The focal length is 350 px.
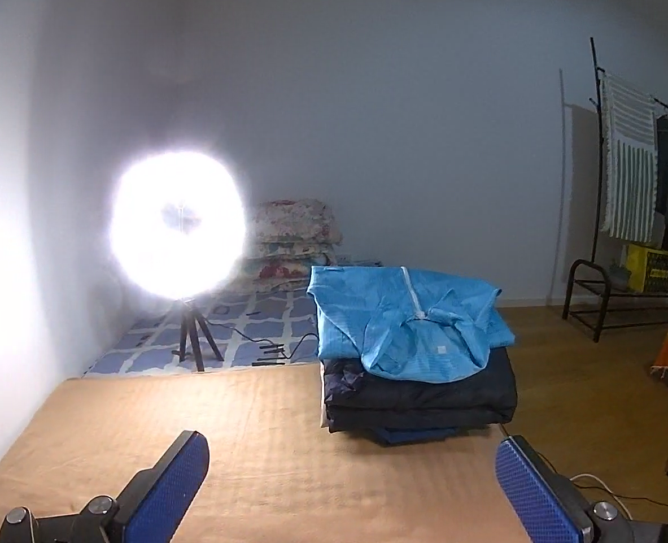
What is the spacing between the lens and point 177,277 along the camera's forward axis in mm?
712

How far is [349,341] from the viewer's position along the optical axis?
489 millimetres

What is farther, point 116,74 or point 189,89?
point 189,89

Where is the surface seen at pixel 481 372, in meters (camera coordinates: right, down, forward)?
(0.204, 0.135, 0.442)

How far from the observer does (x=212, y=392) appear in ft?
2.253

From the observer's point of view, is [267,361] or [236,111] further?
[236,111]

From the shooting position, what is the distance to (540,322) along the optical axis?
1637 millimetres

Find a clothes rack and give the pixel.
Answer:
(598, 165)

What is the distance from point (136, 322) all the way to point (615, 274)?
2321 mm

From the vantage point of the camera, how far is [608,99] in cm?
141.6

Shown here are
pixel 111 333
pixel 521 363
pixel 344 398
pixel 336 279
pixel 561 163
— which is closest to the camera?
pixel 344 398

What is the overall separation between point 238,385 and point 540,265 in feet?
6.239

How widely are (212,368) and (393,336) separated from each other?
52.6 cm

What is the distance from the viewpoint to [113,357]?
845 millimetres

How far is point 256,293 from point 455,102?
4.679 feet

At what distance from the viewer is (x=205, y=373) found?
0.759m

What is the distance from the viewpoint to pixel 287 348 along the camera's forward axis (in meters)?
0.884

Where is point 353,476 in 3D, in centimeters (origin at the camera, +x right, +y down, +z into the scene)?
(2.7, 30.0, 45.4)
